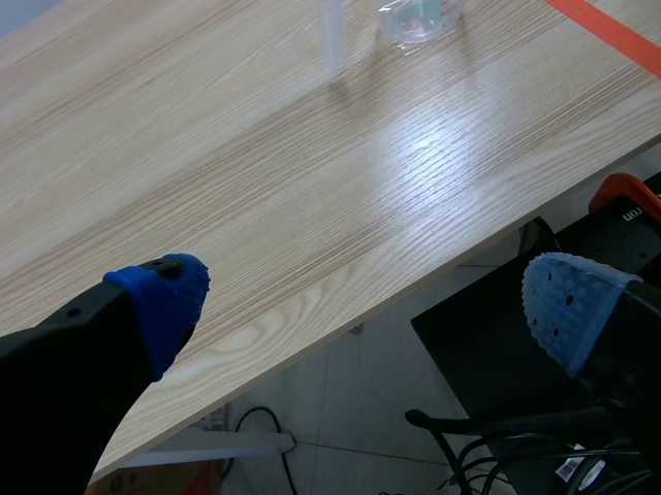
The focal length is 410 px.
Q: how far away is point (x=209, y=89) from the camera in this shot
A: I'd say 39.5 cm.
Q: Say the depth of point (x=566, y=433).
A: Point (x=566, y=433) sits about 38.4 cm away.
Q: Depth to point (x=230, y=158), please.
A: It's 35.2 cm away.
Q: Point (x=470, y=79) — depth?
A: I'd say 31.9 cm.
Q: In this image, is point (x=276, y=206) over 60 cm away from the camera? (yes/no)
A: no
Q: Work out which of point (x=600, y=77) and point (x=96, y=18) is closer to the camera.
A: Point (x=600, y=77) is nearer the lens.
